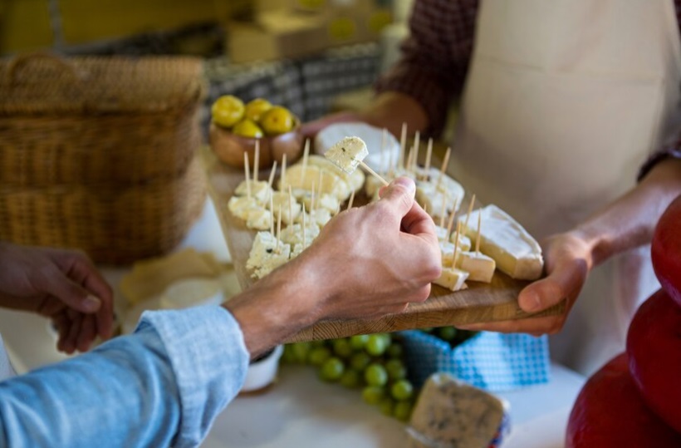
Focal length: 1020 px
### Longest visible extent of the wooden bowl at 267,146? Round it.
About 0.11 m

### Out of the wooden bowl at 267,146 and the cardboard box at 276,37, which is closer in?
The wooden bowl

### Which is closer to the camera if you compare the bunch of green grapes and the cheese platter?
The cheese platter

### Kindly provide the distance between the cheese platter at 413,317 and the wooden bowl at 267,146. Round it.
About 0.33 m

